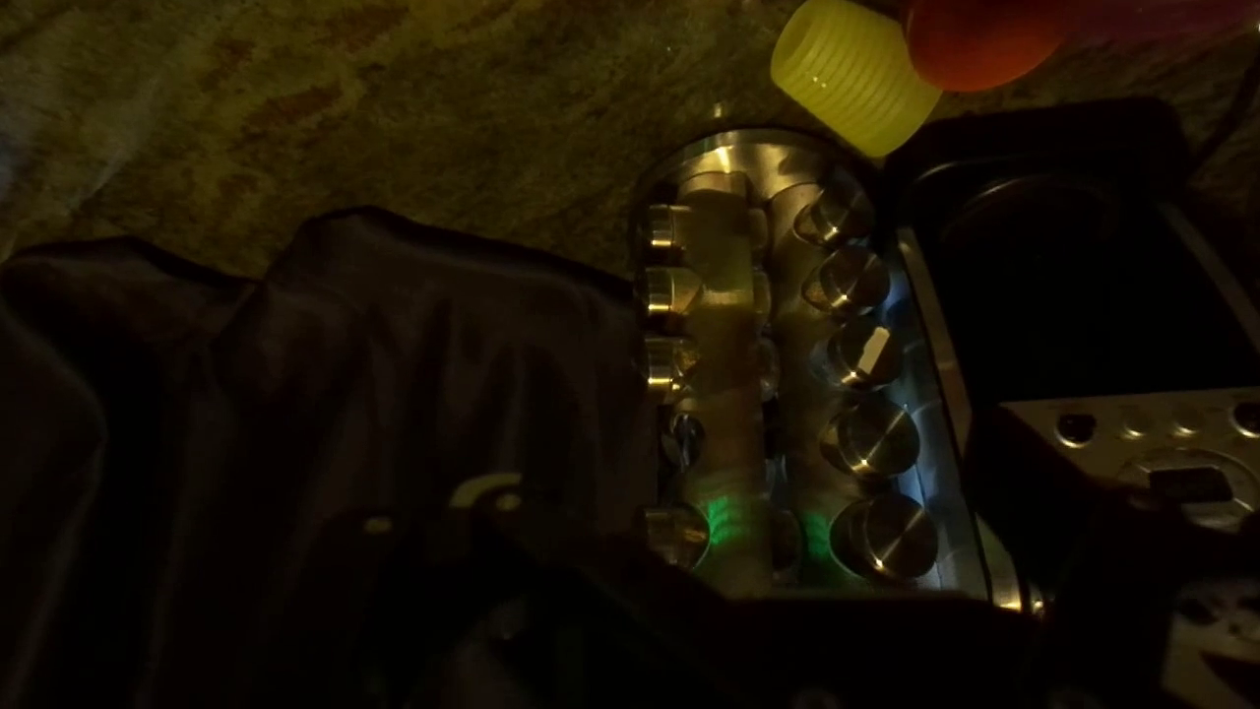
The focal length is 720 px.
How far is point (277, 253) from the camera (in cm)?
65.4
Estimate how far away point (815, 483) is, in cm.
41.7
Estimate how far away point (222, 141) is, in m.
0.543
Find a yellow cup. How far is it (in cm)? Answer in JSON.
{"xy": [852, 75], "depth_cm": 41.9}
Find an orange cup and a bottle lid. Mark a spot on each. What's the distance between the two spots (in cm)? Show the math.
Orange cup: at (974, 38), depth ≈ 35.5 cm
Bottle lid: at (891, 537), depth ≈ 37.3 cm
Difference in the image plane ≈ 25.2 cm
Depth difference = 37.3 - 35.5 = 1.8 cm
Distance = sqrt(difference in the image plane^2 + depth difference^2) = sqrt(25.2^2 + 1.8^2) = 25.3 cm
